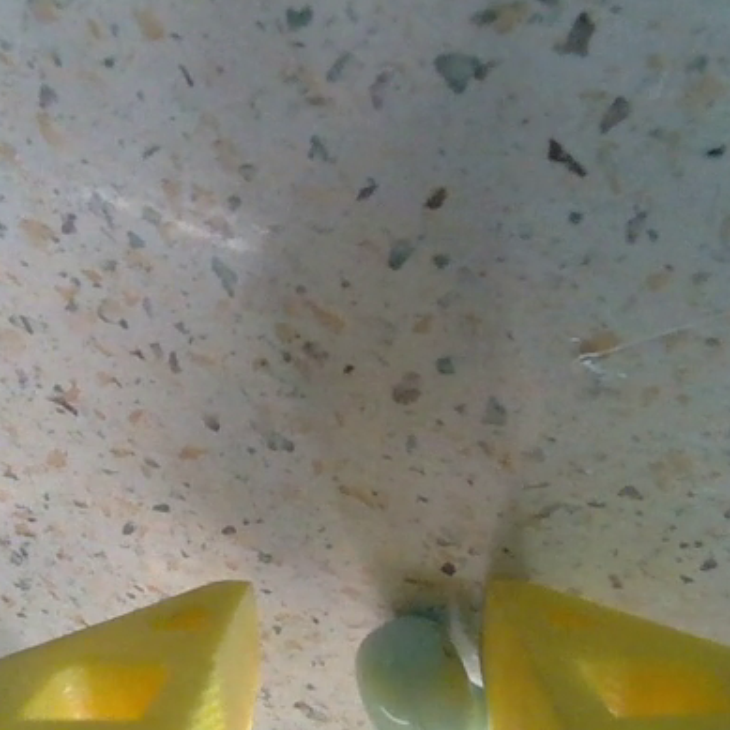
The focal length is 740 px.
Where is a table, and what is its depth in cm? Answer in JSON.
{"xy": [319, 261], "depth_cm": 7.5}
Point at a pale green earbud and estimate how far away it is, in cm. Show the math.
Position in the image: (415, 695)
Endpoints: (374, 727), (464, 672)
Size in the image = √((464 − 374)² + (727 − 672)²) = 105 px
Actual size ≈ 1.4 cm
Distance from the camera = focal length × actual size / size in the image = 740 × 1.4 / 105 = 9.9 cm
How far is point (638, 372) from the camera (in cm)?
7.3
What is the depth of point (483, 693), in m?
0.098
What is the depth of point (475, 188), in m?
0.067
